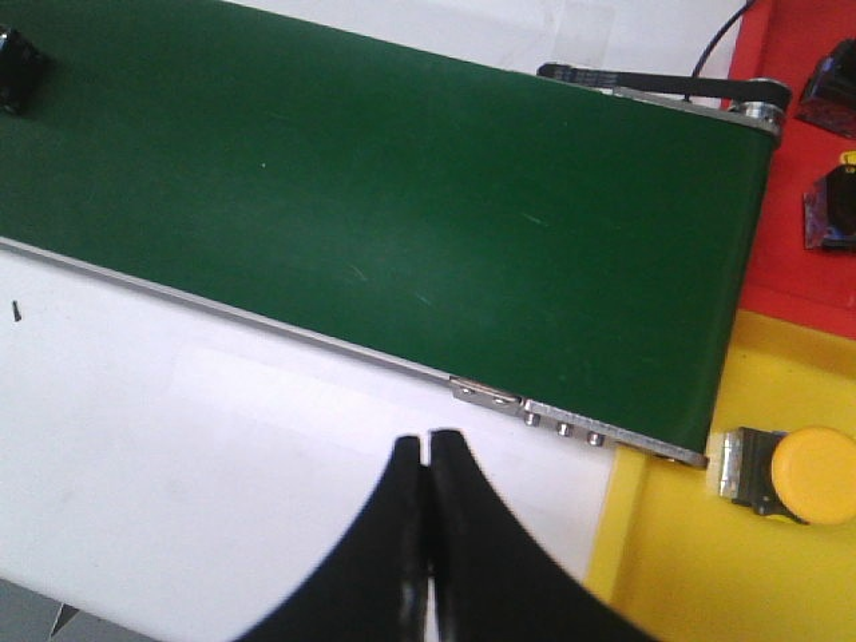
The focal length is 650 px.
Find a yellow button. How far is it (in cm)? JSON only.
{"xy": [816, 458], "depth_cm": 25.7}
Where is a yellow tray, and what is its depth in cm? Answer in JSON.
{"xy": [688, 562], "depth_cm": 32.3}
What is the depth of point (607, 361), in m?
0.28
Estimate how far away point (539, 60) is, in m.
0.39
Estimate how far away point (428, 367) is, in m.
0.29
